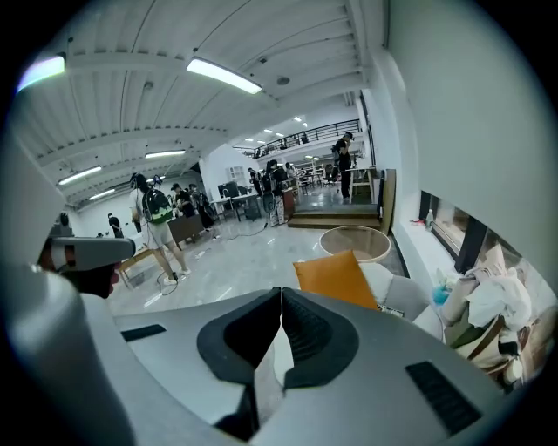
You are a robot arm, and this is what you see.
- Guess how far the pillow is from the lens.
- 0.66 metres.
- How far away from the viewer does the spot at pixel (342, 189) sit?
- 3.11 metres.
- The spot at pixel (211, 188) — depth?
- 4.61 metres.
